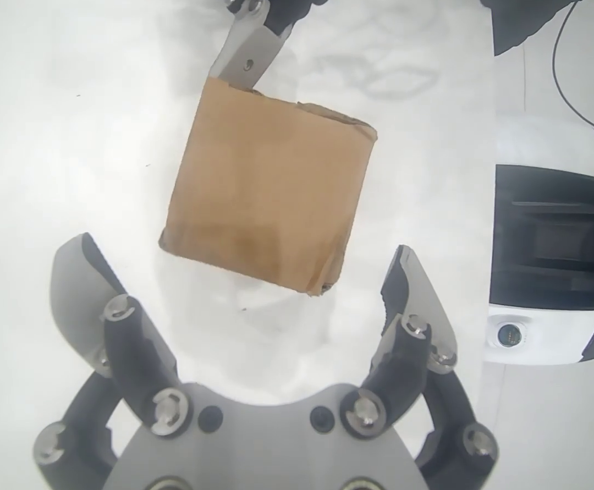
**Question:** For the surface at (x=58, y=137) and the surface at (x=308, y=235), whose distance to the camera is larger? Answer in JSON.
**Answer:** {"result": "surface at (x=58, y=137)"}

**Question:** please estimate depth for the surface at (x=444, y=66)
Measure in cm. Answer in JSON.
**Answer:** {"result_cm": 21.5}

**Question:** So how much further back is the surface at (x=496, y=477) than the surface at (x=477, y=45), then? Measure in cm. Answer in JSON.
**Answer:** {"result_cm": 80.2}

**Question:** Taking depth into account, what's the distance between the surface at (x=463, y=139) and the surface at (x=477, y=45)? Measure in cm. Answer in JSON.
**Answer:** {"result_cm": 8.5}

